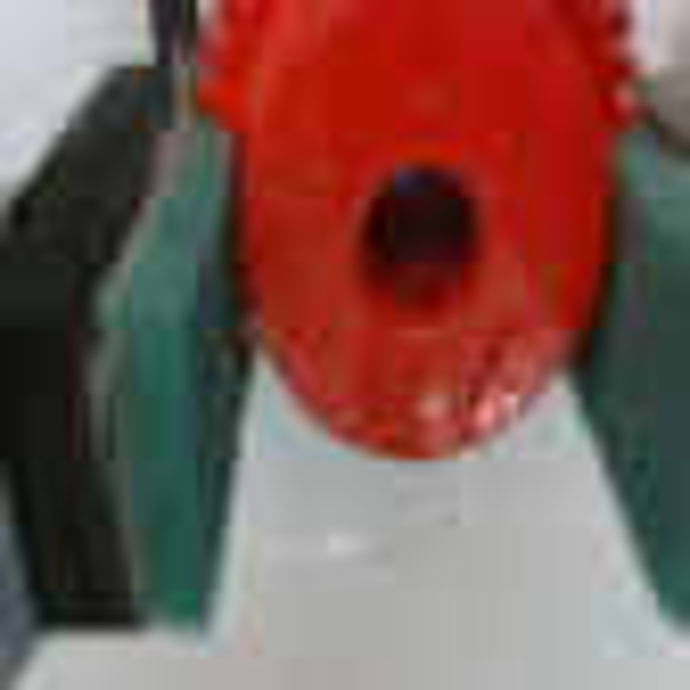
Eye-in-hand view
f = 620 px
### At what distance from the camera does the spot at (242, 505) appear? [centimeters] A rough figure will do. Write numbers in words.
Thirty-eight centimetres.

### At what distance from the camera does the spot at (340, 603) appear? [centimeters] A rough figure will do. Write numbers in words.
Forty centimetres.

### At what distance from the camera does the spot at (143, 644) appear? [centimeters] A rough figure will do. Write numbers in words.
Forty-two centimetres.

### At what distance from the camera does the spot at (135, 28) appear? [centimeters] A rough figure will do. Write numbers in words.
Thirty-four centimetres.

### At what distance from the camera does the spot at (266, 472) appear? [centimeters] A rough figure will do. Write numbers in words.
Thirty-seven centimetres.

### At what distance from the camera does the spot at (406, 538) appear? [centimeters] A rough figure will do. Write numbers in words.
Forty centimetres.

